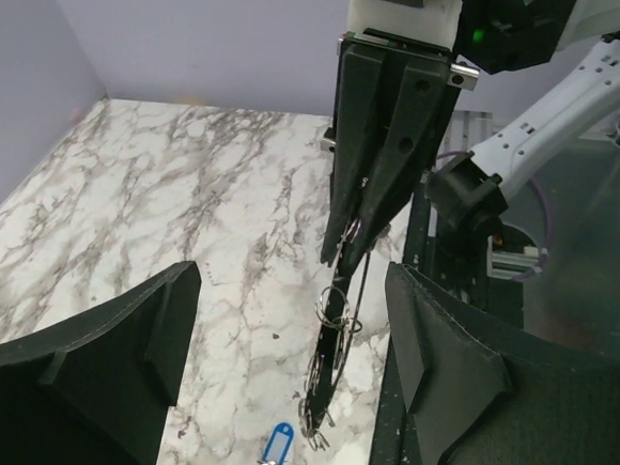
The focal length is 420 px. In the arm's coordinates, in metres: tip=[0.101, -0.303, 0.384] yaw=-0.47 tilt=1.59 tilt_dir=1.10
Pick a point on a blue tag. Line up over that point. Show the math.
Blue tag: pixel (279, 444)
Where the gripper would land: (320, 395)
Offset right in the image ≈ -0.065 m
Offset up in the image ≈ 0.030 m, after correcting for the viewing angle (in raw pixels, the point is below the landing spot)
Image right, in the arm's axes = (cos(yaw), sin(yaw)) = (cos(-0.47), sin(-0.47)) = (0.892, -0.453)
Image up, in the arm's axes = (-sin(yaw), cos(yaw)) = (0.453, 0.892)
Move = offset right * image right + offset up * image up = -0.065 * (0.892, -0.453) + 0.030 * (0.453, 0.892) = (-0.044, 0.056) m
Goal = tip + move = (0.101, -0.303) + (-0.044, 0.056) = (0.057, -0.247) m
Distance to move = sqrt((-0.044)^2 + 0.056^2) = 0.071 m
Lined up already (within 0.02 m)? 0.071 >= 0.02, so no
